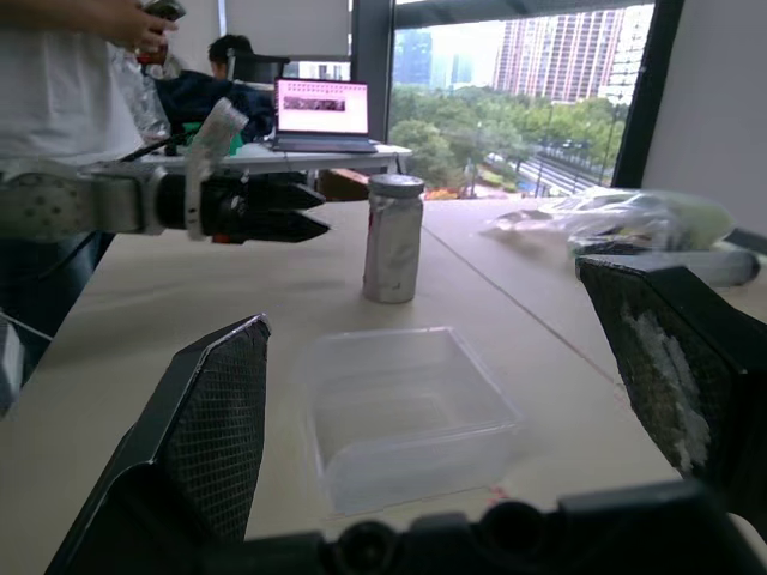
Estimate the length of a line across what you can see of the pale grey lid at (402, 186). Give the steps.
Real size ≈ 4.9 cm
Opposite edges: (369, 186), (423, 186)
Apparent size = 423 − 369 = 54 px
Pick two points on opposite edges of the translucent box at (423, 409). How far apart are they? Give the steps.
Real size ≈ 12.2 cm
Opposite edges: (308, 430), (503, 395)
Apparent size = √((503 − 308)² + (430 − 395)²) = 198 px
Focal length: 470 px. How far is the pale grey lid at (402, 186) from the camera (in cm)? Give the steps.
Depth = focal length × real size / apparent size = 470 × 4.9 / 54 = 42.6 cm
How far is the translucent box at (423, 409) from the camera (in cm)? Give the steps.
Depth = focal length × real size / apparent size = 470 × 12.2 / 198 = 29.0 cm
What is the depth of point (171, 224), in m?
0.40
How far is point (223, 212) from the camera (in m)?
0.39
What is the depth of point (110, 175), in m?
0.38
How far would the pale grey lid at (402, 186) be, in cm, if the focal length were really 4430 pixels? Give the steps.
Depth = focal length × real size / apparent size = 4430 × 4.9 / 54 = 402.0 cm
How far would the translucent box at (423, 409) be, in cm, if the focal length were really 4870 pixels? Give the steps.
Depth = focal length × real size / apparent size = 4870 × 12.2 / 198 = 300.1 cm
